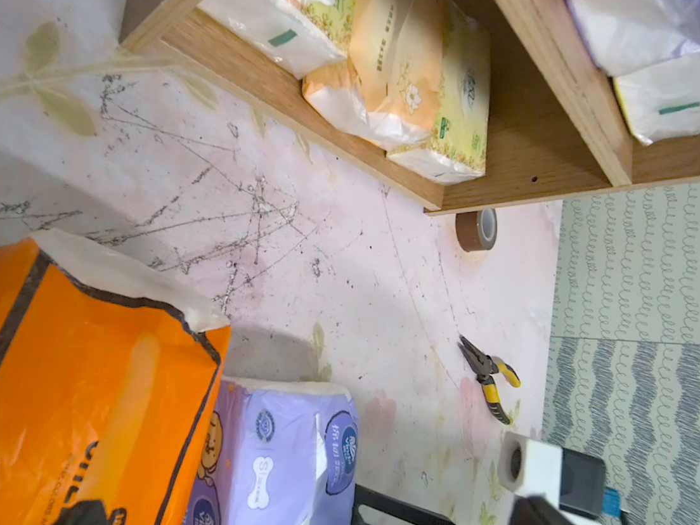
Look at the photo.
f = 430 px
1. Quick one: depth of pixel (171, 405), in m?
0.153 m.
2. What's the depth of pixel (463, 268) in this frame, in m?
0.519 m.
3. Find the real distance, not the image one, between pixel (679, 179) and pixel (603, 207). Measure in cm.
60.4 cm.
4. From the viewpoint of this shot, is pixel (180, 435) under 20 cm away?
Yes.
